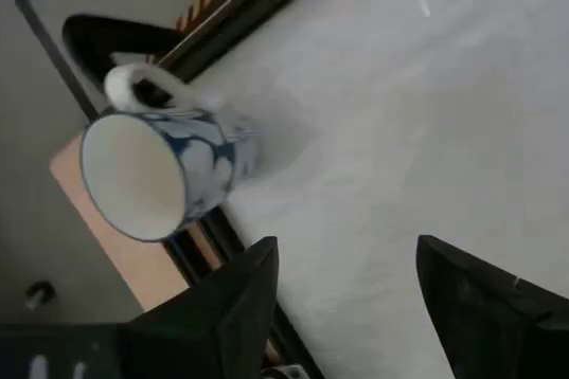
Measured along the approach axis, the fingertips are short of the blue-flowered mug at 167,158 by 8.9 centimeters.
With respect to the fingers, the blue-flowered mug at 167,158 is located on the left.
